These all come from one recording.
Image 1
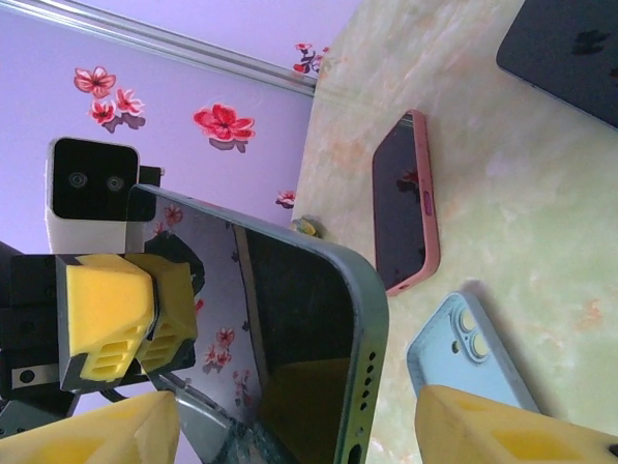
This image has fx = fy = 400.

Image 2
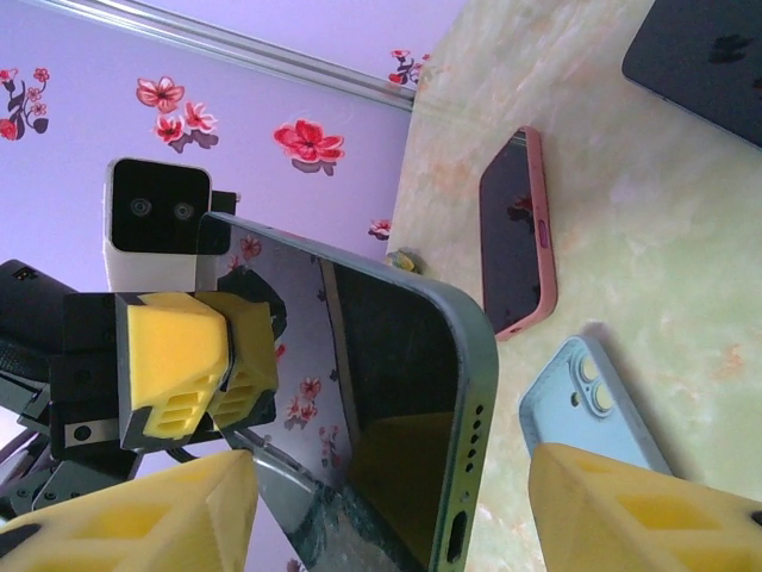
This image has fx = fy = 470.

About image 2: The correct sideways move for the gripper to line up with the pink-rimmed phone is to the right.
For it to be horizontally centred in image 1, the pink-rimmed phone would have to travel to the left.
